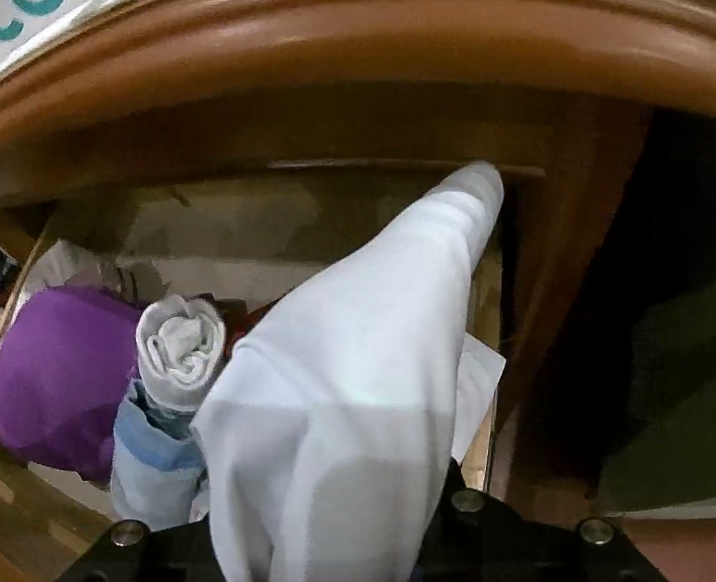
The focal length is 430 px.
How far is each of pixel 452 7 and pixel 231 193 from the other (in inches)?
12.59

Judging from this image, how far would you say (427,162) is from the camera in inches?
5.68

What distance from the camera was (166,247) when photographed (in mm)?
349

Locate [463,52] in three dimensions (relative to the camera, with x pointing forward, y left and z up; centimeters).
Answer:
(7.1, -2.0, 4.6)

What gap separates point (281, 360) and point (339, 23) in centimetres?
6.6

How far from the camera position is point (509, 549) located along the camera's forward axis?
64 millimetres

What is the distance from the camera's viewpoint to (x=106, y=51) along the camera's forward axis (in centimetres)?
8.7

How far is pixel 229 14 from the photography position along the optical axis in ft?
0.252

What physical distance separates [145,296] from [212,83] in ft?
0.939

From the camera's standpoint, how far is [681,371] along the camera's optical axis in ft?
0.700

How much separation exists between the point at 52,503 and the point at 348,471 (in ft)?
0.962

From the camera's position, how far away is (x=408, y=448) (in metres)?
0.069

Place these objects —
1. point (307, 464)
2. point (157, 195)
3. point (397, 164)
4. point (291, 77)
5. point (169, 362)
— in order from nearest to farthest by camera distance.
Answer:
point (307, 464)
point (291, 77)
point (397, 164)
point (169, 362)
point (157, 195)

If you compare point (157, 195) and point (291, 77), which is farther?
point (157, 195)

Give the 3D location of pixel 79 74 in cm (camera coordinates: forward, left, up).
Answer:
(9.2, 8.0, 6.3)

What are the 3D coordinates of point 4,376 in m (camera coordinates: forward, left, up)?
(0.211, 0.240, -0.055)

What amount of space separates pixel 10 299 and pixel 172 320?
0.675ft

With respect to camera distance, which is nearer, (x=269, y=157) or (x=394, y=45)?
(x=394, y=45)

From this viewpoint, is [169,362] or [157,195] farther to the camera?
[157,195]

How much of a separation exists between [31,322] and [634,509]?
0.450 m

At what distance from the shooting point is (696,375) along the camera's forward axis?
7.60 inches

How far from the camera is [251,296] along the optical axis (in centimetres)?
30.6

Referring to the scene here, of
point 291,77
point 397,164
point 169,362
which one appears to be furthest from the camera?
point 169,362
